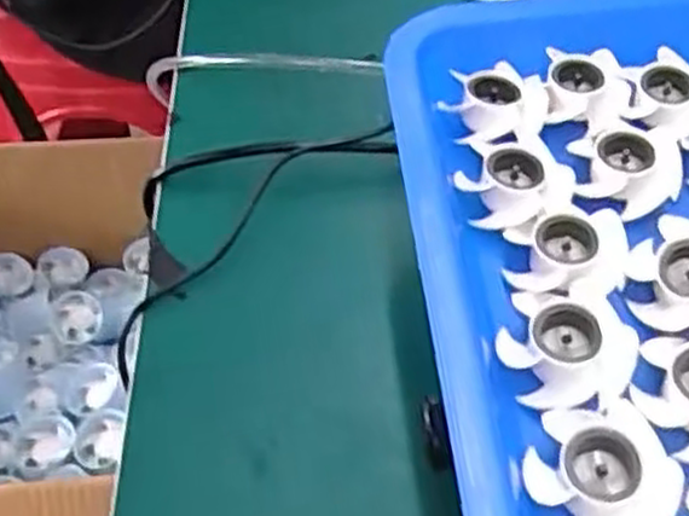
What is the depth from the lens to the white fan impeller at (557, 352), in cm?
29.3
